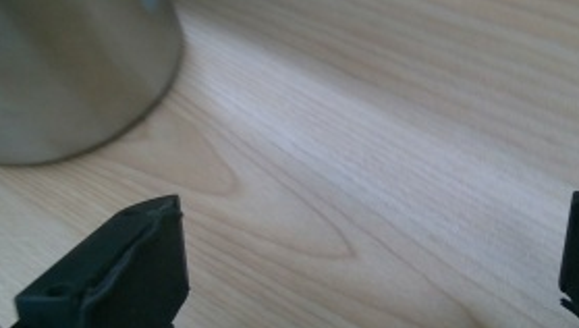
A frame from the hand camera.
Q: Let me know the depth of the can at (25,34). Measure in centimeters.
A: ~11.0 cm.
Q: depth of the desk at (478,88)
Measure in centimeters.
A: ~14.5 cm.
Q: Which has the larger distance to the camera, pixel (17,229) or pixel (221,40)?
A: Pixel (221,40).
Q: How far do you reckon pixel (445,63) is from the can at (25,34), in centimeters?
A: ~12.0 cm.
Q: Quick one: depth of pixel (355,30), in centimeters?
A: ~16.2 cm.
